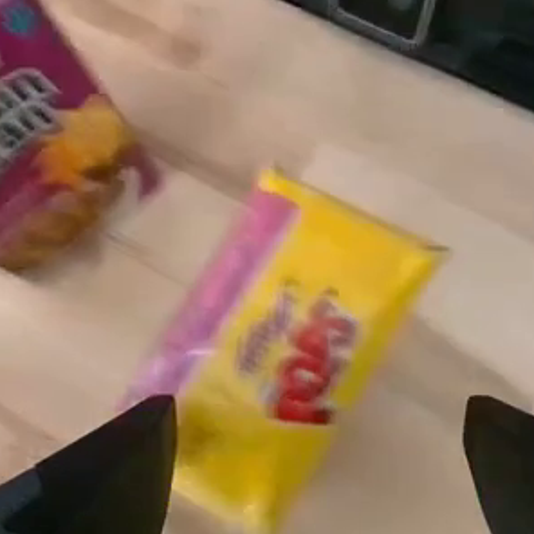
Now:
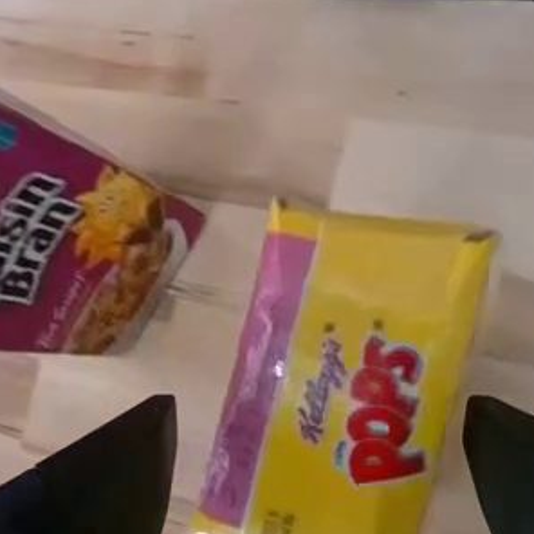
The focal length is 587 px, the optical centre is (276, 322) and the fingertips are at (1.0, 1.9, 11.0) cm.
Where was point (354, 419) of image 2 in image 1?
[286, 363]
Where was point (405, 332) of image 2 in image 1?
[352, 305]
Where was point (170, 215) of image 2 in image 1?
[133, 164]
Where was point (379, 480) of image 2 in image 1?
[291, 422]
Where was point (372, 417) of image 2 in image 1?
[302, 366]
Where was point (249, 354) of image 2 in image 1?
[212, 282]
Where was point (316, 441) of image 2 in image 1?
[248, 372]
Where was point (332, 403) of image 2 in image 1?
[272, 344]
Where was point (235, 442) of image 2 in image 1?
[174, 360]
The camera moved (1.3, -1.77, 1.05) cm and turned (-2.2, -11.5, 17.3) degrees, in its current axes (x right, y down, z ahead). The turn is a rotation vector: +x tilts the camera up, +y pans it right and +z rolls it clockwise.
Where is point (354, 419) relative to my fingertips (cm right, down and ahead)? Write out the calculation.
Match in image 1: (286, 363)
Lens distortion: small
Without the rotation = (286, 363) rotated by (2.2, 11.5, -17.3) degrees = (413, 318)
Shift in y = 318 − 419 = -101 px
Pixels from centre = 318 − 322 = -4 px
Depth = (focal length × move down − pixels from centre × move ahead) ÷ shift = (587 × (-1.77) − (-4) × 1.05) ÷ (-101) = (-1038.99 − (-4.2)) ÷ (-101) = -1034.79 ÷ (-101) = 10.2 cm
Right of the camera = (x − centre x) × depth ÷ focal length = (354 − 276) × 10.2 ÷ 587 = 1.4 cm
Down from the camera = (y − centre y) × depth ÷ focal length = (419 − 322) × 10.2 ÷ 587 = 1.7 cm
From the fingertips = (right, down, depth) − fingertips = (1.4, 1.7, 10.2) − (1.0, 1.9, 11.0) = (0.4, -0.2, -0.8) cm
If I closed now, would that point be between the fingertips? yes
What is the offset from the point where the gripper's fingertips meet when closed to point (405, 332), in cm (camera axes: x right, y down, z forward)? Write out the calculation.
Match in image 1: (352, 305)
Lens distortion: small
Without the rotation = (352, 305) rotated by (2.2, 11.5, -17.3) degrees = (463, 240)
Shift in y = 240 − 332 = -92 px
Pixels from centre = 240 − 322 = -82 px
Depth = (focal length × move down − pixels from centre × move ahead) ÷ shift = (587 × (-1.77) − (-82) × 1.05) ÷ (-92) = (-1038.99 − (-86.1)) ÷ (-92) = -952.89 ÷ (-92) = 10.4 cm
Right of the camera = (x − centre x) × depth ÷ focal length = (405 − 276) × 10.4 ÷ 587 = 2.3 cm
Down from the camera = (y − centre y) × depth ÷ focal length = (332 − 322) × 10.4 ÷ 587 = 0.2 cm
From the fingertips = (right, down, depth) − fingertips = (2.3, 0.2, 10.4) − (1.0, 1.9, 11.0) = (1.3, -1.7, -0.6) cm
If I closed now, would that point be between the fingertips? no
